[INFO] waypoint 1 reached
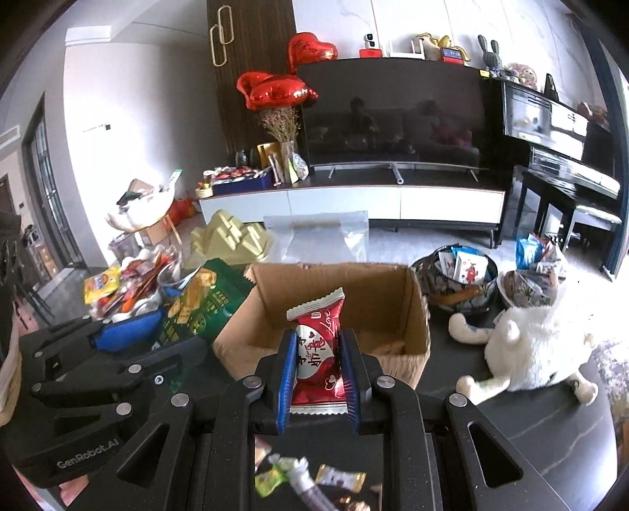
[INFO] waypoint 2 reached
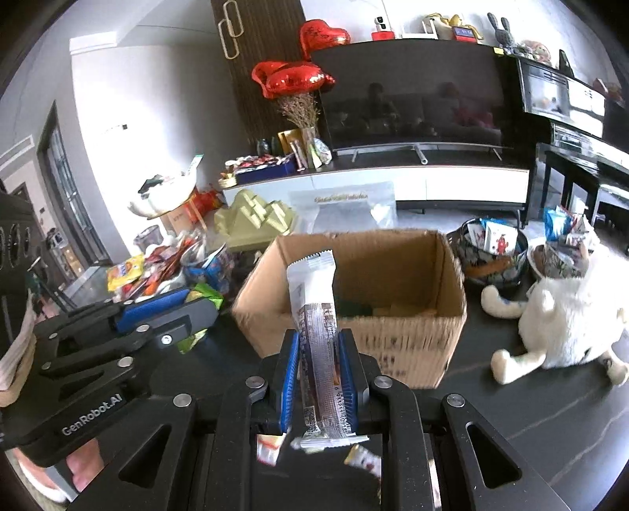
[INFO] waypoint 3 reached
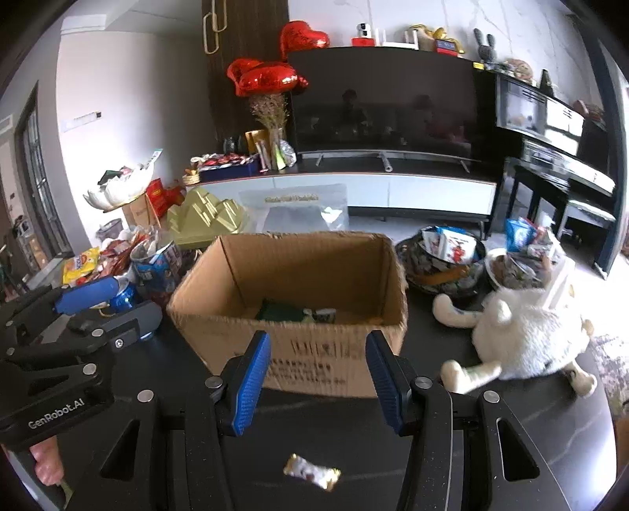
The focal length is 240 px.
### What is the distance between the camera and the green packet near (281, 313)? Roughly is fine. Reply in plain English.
The estimated depth of the green packet near (281, 313) from the camera is 0.4 meters.

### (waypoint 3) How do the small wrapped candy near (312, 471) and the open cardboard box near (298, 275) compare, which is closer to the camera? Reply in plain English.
Checking the small wrapped candy near (312, 471) against the open cardboard box near (298, 275), the one with less depth is the small wrapped candy.

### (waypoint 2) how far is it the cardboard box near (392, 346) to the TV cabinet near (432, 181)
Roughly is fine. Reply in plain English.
In the real scene, the cardboard box near (392, 346) and the TV cabinet near (432, 181) are separated by 1.2 meters, point to point.

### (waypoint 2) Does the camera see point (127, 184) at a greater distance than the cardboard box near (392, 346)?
yes

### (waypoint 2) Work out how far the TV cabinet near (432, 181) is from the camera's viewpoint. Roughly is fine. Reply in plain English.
The TV cabinet near (432, 181) appears at a camera distance of 1.1 meters.

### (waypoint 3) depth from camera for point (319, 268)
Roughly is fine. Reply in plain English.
The distance between the lens and point (319, 268) is 0.3 meters.

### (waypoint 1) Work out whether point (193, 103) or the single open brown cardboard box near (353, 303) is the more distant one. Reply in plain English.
Depth comparison of point (193, 103) and the single open brown cardboard box near (353, 303): the farther is point (193, 103).

